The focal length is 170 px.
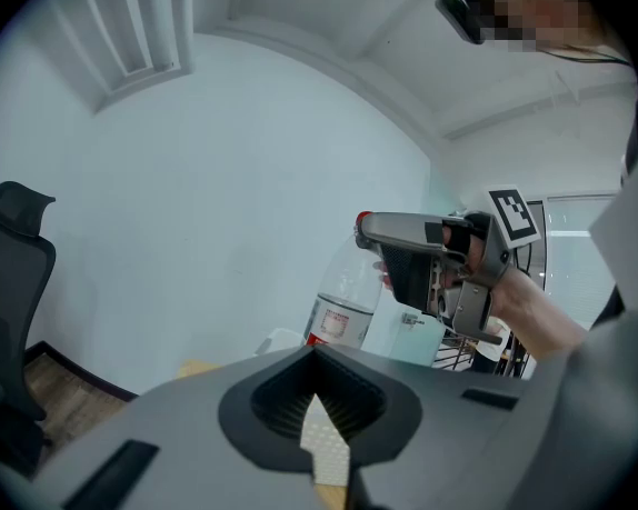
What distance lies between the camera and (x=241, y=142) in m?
0.738

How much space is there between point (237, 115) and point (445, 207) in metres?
1.808

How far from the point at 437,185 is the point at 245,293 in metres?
1.769

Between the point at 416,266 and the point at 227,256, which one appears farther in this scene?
the point at 227,256

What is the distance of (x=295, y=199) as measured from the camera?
2.852 feet

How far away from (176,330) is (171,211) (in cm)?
57.5

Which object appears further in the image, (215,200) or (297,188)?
(297,188)

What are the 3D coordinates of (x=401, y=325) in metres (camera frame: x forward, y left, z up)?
(1.120, -0.615, -0.515)

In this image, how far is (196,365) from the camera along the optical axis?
414mm

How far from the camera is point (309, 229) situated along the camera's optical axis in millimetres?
908

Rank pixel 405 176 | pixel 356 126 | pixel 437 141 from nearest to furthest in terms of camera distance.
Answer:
pixel 356 126, pixel 405 176, pixel 437 141

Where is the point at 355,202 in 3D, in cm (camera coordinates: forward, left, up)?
(103.2, -22.9, 33.2)

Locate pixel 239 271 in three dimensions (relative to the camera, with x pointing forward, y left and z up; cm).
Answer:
(76.0, 38.3, -7.9)

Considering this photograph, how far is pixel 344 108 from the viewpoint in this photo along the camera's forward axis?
39.07 inches

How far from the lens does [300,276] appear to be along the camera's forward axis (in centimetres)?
89.3

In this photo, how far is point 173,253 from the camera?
2.065 ft

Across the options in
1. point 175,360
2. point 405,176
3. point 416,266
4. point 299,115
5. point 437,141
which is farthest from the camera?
point 437,141

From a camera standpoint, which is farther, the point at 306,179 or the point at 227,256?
the point at 306,179

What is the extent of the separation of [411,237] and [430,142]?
2.614 meters

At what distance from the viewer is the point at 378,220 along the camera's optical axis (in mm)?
160

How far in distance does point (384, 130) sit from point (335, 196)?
2.678 feet

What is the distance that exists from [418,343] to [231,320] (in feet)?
4.838

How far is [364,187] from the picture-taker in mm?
1062
